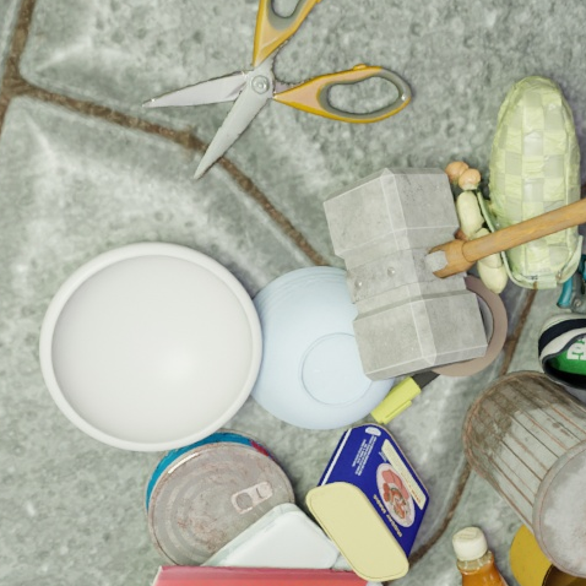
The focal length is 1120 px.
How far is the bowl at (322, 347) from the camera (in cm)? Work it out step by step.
Edge pixels: (322, 265), (322, 429)
True size ≈ 14.4 cm
Size in pixels = 429 - 265 = 164 px
Distance = focal length × true size / size in pixels = 1120 × 14.4 / 164 = 98.3 cm
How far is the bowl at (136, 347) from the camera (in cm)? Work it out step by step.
Edge pixels: (38, 347), (262, 347)
True size ≈ 18.6 cm
Size in pixels = 262 - 38 = 224 px
Distance = focal length × true size / size in pixels = 1120 × 18.6 / 224 = 93.0 cm
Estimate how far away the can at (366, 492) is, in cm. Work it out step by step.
Edge pixels: (327, 462), (407, 571)
True size ≈ 12.4 cm
Size in pixels = √((407 - 327)² + (571 - 462)²) = 135 px
Distance = focal length × true size / size in pixels = 1120 × 12.4 / 135 = 102.9 cm
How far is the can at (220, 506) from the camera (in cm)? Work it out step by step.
Edge pixels: (151, 537), (271, 454)
True size ≈ 13.1 cm
Size in pixels = √((271 - 151)² + (537 - 454)²) = 146 px
Distance = focal length × true size / size in pixels = 1120 × 13.1 / 146 = 100.5 cm
